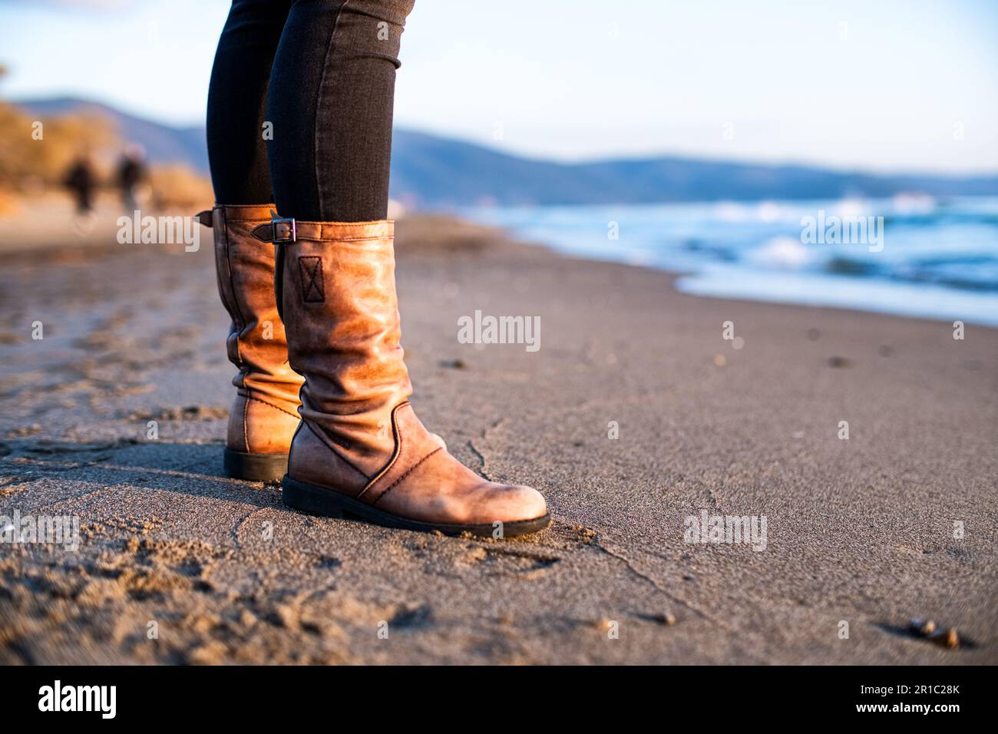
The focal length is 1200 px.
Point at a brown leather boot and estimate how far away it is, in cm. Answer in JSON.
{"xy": [371, 395], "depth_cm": 120.6}
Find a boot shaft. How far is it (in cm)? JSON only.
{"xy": [345, 331], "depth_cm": 119.4}
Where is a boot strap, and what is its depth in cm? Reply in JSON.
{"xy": [320, 231], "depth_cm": 117.4}
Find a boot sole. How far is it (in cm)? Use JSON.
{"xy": [378, 517], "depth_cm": 121.3}
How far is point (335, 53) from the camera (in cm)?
115.7
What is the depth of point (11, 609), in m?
0.976
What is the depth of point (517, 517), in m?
1.183
